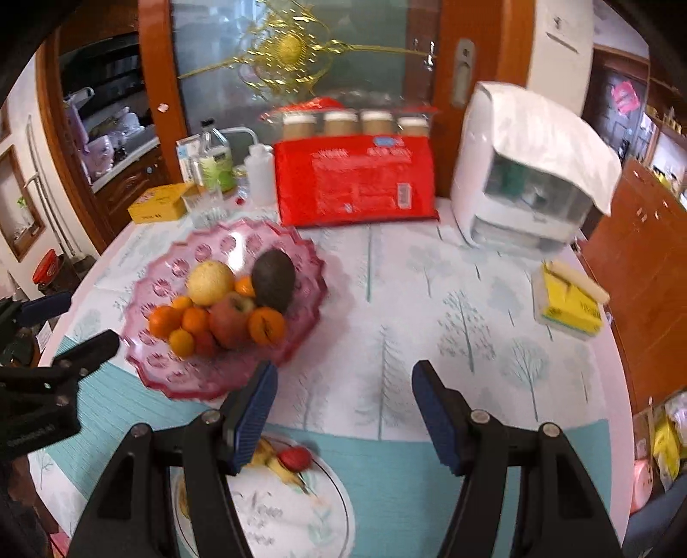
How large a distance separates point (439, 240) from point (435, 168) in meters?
0.188

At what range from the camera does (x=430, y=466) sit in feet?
0.731

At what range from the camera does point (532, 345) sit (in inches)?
12.12

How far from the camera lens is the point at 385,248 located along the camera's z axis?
1.403 ft

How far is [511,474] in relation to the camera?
0.202 meters

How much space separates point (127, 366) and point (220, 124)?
57.8 centimetres

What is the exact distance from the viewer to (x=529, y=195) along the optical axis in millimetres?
329

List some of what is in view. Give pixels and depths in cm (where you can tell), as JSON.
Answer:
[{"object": "small red fruit", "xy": [295, 457], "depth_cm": 20.7}, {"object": "pink glass plate", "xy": [206, 249]}, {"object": "white plate", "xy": [275, 511], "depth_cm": 19.1}]

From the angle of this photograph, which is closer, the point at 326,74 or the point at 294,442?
the point at 294,442

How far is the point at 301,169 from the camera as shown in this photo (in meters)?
0.382

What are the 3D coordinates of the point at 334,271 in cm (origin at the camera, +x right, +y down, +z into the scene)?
(-1.6, -3.6, 39.4)

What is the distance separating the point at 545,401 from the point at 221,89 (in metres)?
0.864

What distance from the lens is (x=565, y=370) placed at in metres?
0.277

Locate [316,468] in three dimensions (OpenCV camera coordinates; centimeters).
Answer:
(-2.8, 17.6, 22.4)

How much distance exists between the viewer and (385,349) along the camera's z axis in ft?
1.027

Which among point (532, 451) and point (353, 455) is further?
point (353, 455)

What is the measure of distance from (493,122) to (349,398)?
15.39 inches

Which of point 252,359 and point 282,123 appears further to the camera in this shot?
point 282,123
